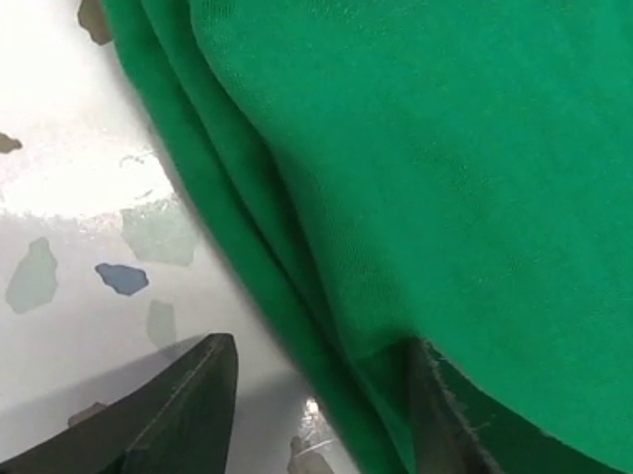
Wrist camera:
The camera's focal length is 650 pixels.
depth from camera for point (77, 62) Answer: About 143mm.
How far does the camera sit from point (101, 259)? Answer: About 143mm.
Which one is less deep in the scene, point (607, 131) or point (181, 143)? Answer: Point (181, 143).
Give me the range from the camera to point (194, 186). Answer: About 149mm.
Is it more than 400mm from the camera to point (309, 330)? Answer: No.
What's the z-distance of point (567, 60) from the camera? Answer: About 179mm.
